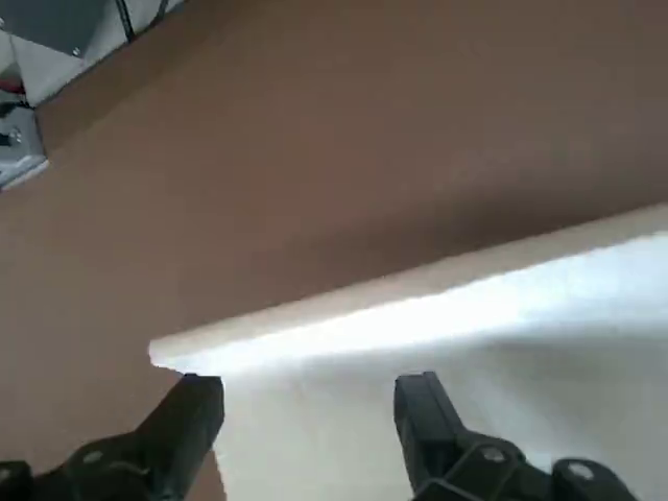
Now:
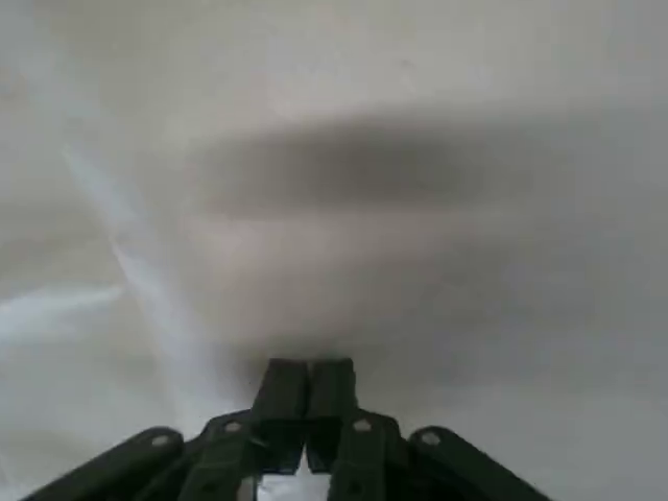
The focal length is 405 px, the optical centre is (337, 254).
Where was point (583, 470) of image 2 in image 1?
out of view
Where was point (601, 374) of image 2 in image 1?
out of view
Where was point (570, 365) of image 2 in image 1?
out of view
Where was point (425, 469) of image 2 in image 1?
on the gripper
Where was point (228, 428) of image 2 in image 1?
on the gripper
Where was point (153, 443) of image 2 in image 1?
on the gripper
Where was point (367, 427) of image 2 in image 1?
on the gripper
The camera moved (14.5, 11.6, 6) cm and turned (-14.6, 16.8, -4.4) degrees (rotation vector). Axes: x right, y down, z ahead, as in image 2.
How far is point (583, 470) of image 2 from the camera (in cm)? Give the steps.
Match in image 1: out of view, so can't triangulate
Estimated depth ≈ 16.8 cm
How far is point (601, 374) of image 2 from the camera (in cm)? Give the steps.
Match in image 1: out of view, so can't triangulate
Estimated depth ≈ 15.4 cm
